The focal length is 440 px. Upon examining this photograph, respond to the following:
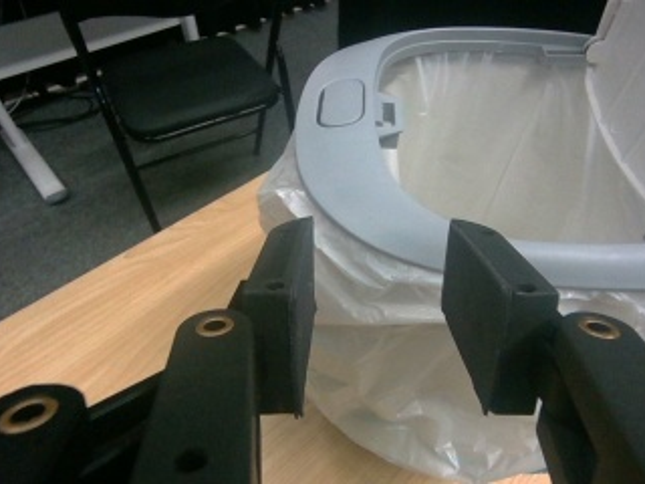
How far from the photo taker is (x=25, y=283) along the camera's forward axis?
4.013 ft

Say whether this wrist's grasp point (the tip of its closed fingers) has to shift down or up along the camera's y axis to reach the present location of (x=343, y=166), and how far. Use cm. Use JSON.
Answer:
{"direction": "up", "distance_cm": 3.2}

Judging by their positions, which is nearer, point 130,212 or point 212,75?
point 212,75

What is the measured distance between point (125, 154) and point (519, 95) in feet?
3.12

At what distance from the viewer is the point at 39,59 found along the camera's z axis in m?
1.52

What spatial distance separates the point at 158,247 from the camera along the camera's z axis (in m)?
0.48

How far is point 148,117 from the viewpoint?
3.172 feet

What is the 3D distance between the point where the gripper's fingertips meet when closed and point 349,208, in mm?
52

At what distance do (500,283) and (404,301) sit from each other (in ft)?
0.26

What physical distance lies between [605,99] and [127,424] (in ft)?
0.90

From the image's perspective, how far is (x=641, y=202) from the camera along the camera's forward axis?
20.1 cm

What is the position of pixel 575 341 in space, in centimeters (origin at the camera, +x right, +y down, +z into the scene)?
(3.9, 1.5, 6.5)

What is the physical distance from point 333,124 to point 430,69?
11.3 cm

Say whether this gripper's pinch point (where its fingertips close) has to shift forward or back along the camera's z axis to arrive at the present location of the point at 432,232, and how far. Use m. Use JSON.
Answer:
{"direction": "forward", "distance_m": 0.038}

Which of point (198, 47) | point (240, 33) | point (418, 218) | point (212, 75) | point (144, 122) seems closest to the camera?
point (418, 218)

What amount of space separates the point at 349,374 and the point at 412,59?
0.19m

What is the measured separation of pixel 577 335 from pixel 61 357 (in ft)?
1.43

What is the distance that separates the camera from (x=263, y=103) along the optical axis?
1.06 metres

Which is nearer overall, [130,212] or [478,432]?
[478,432]

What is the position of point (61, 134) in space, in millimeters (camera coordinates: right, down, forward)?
(-988, -409, 1693)

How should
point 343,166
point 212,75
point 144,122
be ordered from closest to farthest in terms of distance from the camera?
point 343,166
point 144,122
point 212,75

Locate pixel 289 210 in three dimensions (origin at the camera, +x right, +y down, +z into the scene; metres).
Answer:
(-0.013, -0.012, 0.175)

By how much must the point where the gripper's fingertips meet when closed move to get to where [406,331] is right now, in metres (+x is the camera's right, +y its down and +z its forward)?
(0.019, 0.033, 0.061)

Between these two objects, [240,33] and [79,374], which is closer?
[79,374]

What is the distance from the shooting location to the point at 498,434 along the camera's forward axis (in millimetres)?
214

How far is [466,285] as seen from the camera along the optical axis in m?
0.09

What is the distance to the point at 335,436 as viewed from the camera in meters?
0.34
